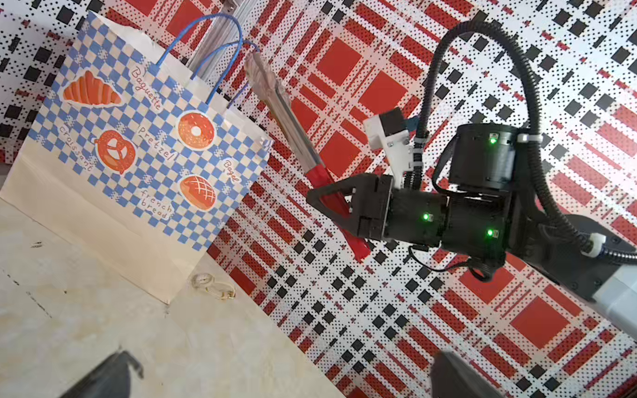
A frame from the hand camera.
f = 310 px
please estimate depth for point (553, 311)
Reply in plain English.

The range from the camera to point (553, 311) is 63.1 cm.

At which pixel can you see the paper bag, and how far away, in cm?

(138, 159), 38.6 cm

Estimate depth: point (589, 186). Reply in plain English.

The estimated depth of point (589, 186) from the camera is 60.8 cm.

